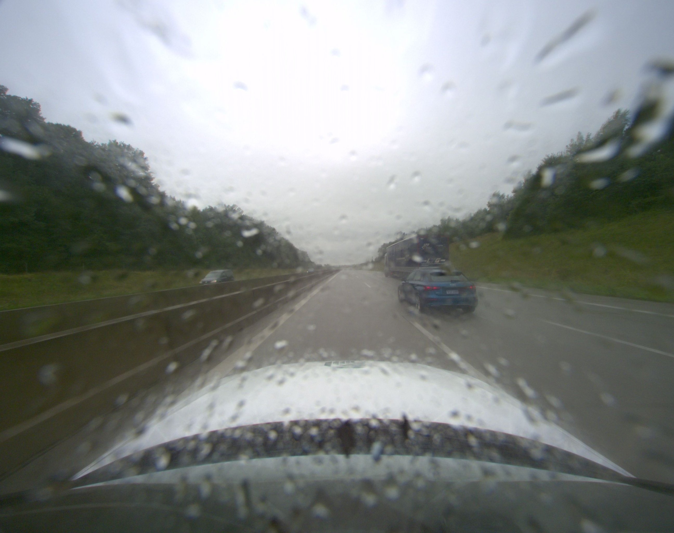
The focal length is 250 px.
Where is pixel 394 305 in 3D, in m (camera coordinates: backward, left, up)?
(-9.84, -2.08, -1.54)

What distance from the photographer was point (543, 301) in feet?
32.2

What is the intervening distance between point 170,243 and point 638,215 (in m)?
69.3

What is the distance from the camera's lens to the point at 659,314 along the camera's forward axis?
7.10 m

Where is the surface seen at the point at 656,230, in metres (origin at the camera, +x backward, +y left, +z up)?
(-17.34, -21.68, 2.30)

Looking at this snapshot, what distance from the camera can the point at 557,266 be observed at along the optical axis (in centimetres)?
2035

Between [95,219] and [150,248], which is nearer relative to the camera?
[95,219]

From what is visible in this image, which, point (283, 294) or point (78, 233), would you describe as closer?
point (283, 294)

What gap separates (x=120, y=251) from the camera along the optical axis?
4235cm

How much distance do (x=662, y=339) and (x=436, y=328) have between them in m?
4.10

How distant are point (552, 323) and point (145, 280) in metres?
42.3

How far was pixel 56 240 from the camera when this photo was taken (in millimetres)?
34419

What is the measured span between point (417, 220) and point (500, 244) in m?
24.5

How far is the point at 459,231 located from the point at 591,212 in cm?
1660

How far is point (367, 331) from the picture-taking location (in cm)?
581

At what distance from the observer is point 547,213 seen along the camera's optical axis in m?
30.1

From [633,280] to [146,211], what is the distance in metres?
68.1

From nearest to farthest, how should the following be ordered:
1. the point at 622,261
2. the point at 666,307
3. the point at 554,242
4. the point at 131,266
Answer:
the point at 666,307, the point at 622,261, the point at 554,242, the point at 131,266

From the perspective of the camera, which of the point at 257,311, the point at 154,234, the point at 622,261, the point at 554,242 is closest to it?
the point at 257,311

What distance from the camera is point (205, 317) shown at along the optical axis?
482 cm

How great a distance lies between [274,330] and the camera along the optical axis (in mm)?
6050

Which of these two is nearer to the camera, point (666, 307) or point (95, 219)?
point (666, 307)

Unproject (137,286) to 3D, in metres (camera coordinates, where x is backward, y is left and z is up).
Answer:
(-30.30, 24.57, -2.58)
